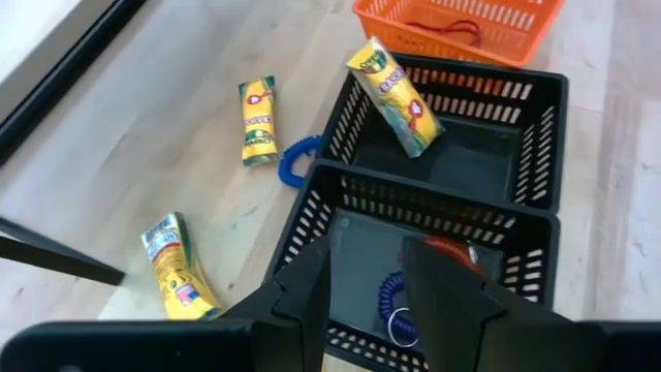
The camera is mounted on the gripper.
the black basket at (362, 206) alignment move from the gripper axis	Right by 1.1 cm and down by 4.3 cm
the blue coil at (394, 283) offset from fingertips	Right by 3.2 cm, down by 8.5 cm and forward by 10.0 cm
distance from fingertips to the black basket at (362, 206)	14.4 cm
